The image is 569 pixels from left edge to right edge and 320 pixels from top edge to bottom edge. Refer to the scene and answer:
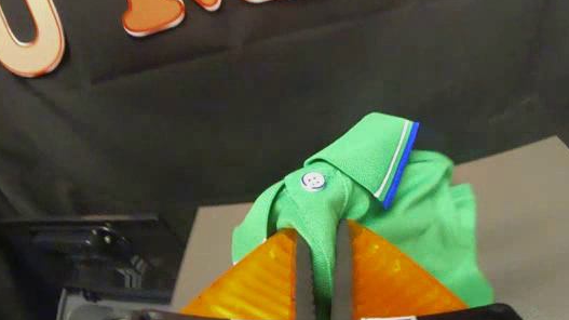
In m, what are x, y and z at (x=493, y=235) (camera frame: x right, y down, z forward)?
(0.193, 0.096, 0.285)

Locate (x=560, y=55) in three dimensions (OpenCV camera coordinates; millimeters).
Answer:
(605, -220, 551)

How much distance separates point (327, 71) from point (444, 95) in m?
0.244

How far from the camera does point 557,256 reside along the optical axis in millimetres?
232

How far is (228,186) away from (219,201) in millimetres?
65

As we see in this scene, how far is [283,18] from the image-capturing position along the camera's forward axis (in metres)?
0.538

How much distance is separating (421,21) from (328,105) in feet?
0.820

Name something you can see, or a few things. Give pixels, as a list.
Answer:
- green polo shirt [422,201]

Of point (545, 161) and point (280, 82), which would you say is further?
point (280, 82)

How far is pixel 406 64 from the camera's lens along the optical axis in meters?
0.585

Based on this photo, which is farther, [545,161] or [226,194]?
[226,194]

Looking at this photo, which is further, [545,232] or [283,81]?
[283,81]

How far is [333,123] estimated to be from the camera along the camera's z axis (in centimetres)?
67.5

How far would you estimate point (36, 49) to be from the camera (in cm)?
58.8

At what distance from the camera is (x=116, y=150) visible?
761 millimetres

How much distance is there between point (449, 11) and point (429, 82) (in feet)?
0.534

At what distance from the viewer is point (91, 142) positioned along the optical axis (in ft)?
2.469

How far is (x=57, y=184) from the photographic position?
0.879 meters
